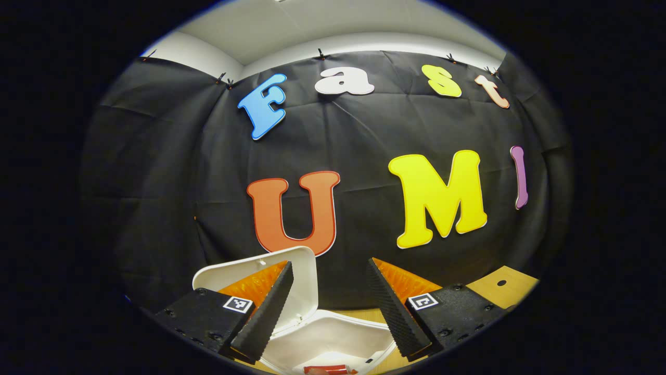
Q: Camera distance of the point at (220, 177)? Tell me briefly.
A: I'd estimate 50 centimetres.
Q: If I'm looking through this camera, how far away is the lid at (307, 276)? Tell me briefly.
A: The depth is 22 centimetres.
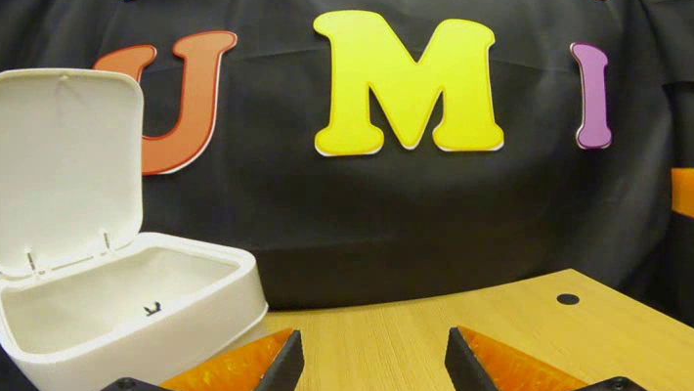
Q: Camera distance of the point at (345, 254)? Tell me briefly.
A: I'd estimate 52 centimetres.
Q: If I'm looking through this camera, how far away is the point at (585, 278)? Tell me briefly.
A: The depth is 56 centimetres.
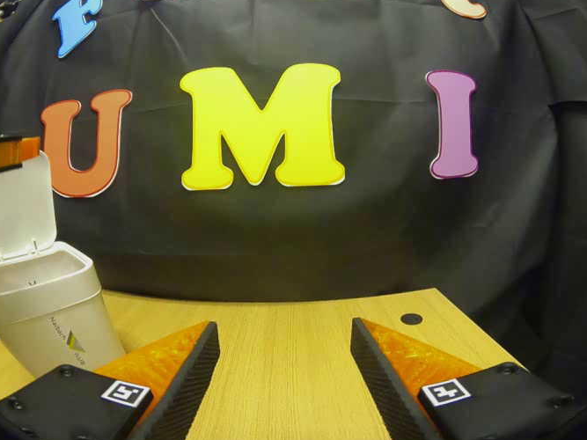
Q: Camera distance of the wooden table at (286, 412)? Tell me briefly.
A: I'd estimate 35 centimetres.
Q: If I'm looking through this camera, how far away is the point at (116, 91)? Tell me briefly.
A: The depth is 53 centimetres.
